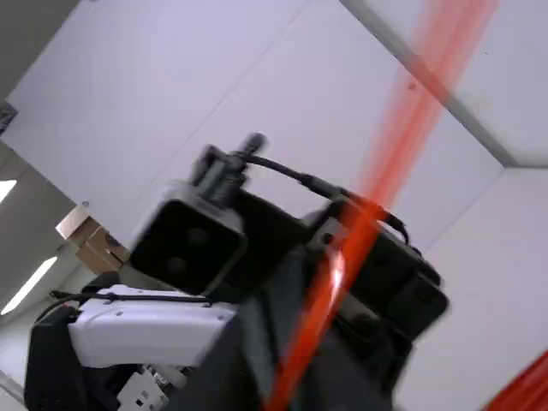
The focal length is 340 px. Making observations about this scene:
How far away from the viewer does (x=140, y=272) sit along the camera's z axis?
149 millimetres

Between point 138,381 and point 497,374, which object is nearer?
point 138,381

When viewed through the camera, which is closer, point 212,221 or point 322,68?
point 212,221

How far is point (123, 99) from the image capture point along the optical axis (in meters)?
0.781

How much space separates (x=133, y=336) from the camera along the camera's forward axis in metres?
0.277

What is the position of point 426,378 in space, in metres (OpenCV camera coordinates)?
(0.245, 0.274, 0.538)

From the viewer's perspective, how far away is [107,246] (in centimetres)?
279.3

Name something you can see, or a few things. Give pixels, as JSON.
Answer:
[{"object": "tie", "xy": [385, 184]}]

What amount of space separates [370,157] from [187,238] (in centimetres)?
71.6

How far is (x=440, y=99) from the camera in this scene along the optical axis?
30.94 inches

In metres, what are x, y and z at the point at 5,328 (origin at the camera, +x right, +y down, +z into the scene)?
(-3.190, 1.407, 3.936)

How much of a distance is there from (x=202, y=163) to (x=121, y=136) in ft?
2.391

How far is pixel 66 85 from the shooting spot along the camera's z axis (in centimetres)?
77.9

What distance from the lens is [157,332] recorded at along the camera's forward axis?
10.75 inches

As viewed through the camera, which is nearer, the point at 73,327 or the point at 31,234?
the point at 73,327

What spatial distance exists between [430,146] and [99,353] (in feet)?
2.551

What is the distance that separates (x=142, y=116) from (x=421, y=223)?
71.5 cm

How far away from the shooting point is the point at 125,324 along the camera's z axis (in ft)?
0.901
